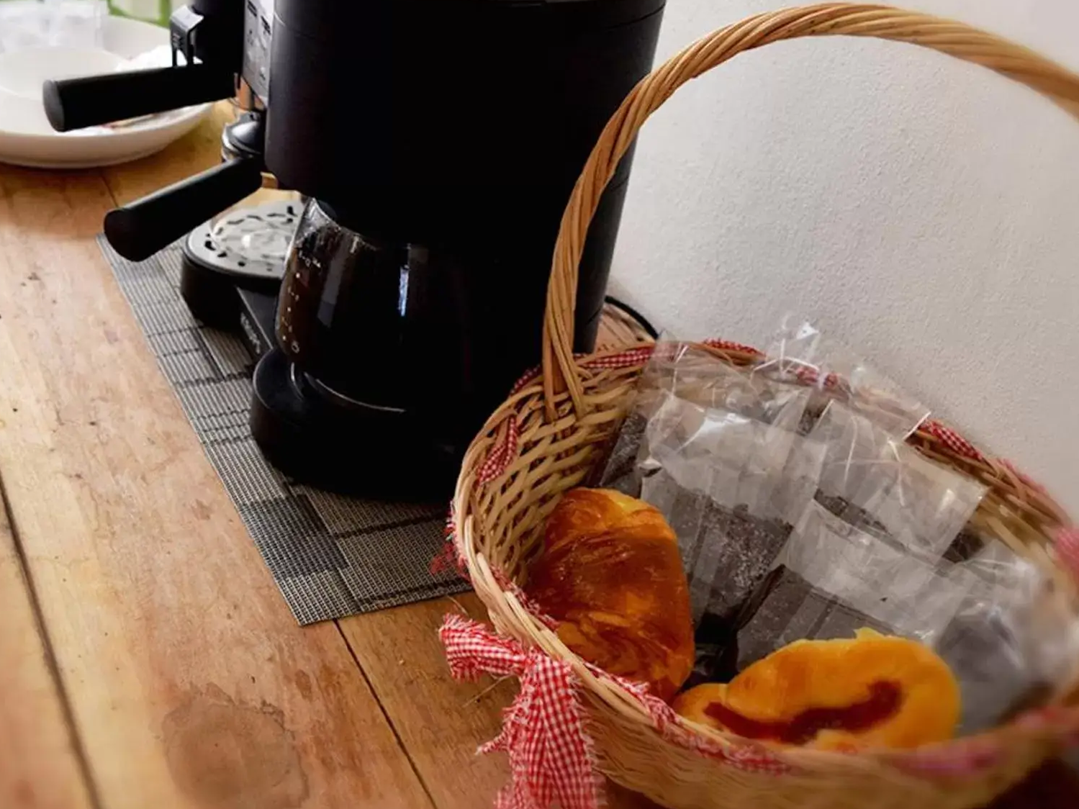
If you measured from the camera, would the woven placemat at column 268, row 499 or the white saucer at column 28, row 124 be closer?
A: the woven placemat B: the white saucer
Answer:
A
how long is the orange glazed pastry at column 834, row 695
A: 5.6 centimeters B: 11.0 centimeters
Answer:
B
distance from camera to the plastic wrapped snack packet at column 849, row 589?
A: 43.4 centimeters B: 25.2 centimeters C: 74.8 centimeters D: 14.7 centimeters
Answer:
C
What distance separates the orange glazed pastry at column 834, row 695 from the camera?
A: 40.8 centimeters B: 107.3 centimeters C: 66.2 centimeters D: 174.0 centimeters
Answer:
C
